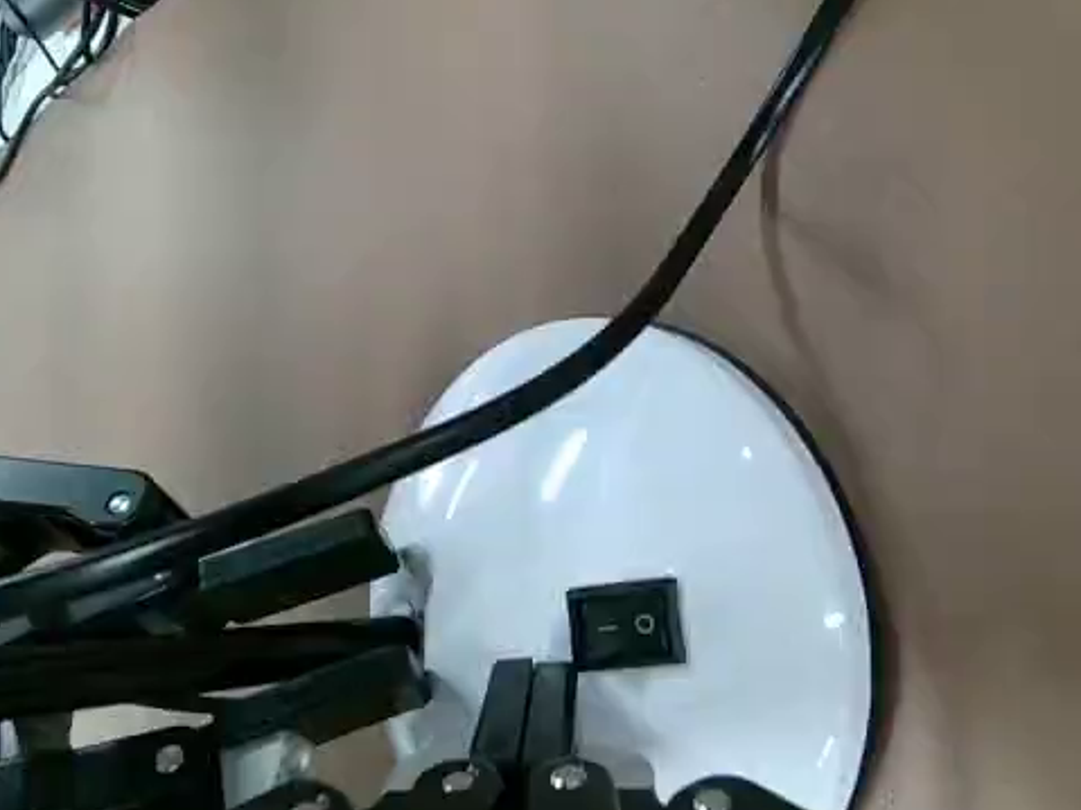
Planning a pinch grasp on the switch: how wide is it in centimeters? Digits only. 1.7
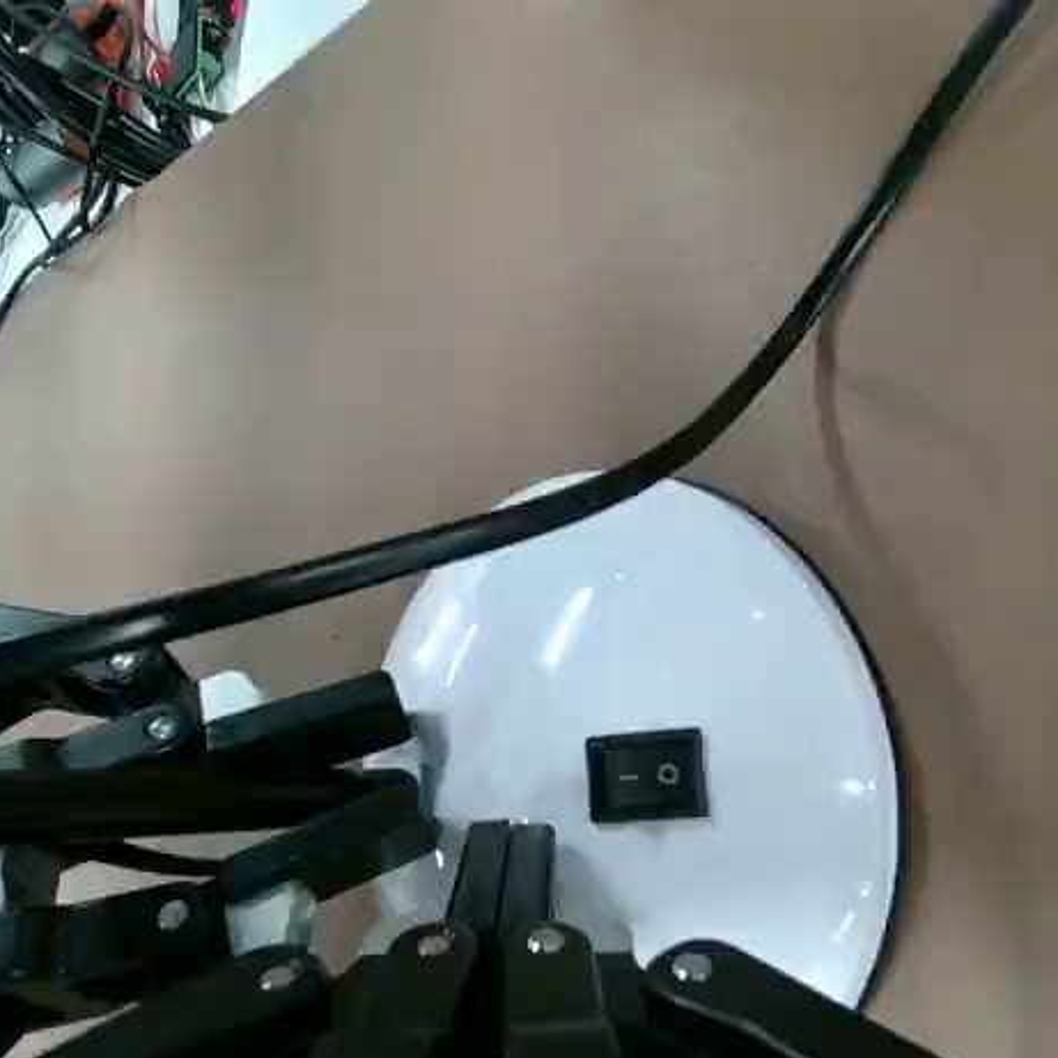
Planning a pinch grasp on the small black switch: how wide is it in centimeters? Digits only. 1.6
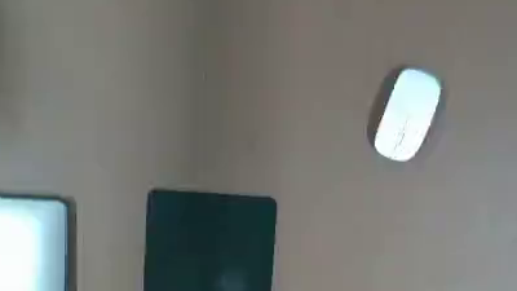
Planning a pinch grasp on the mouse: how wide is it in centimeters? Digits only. 6.1
